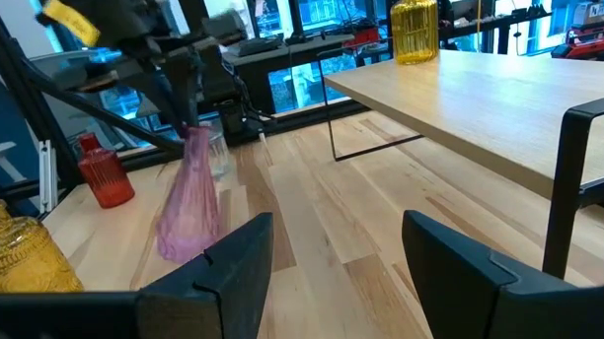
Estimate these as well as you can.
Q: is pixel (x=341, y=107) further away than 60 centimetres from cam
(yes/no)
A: yes
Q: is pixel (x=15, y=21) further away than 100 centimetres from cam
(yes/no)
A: yes
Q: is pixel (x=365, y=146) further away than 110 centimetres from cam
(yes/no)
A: no
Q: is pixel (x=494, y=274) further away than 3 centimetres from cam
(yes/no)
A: yes
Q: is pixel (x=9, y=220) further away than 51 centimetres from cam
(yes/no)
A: no
